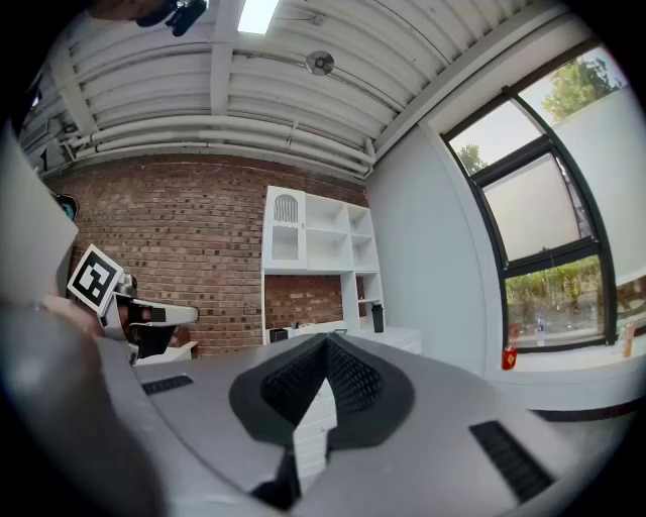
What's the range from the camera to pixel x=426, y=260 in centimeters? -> 117.8
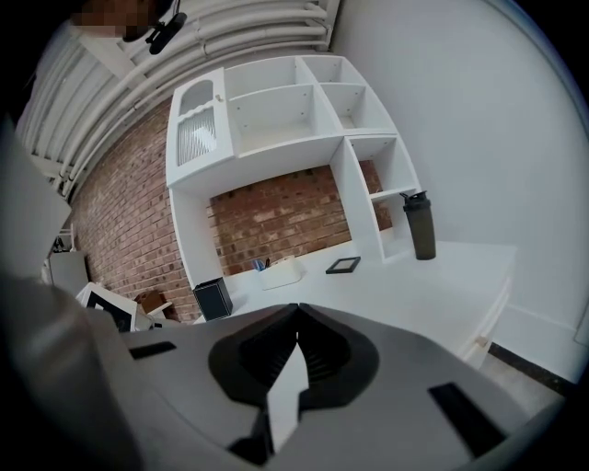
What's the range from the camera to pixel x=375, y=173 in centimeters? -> 75.0
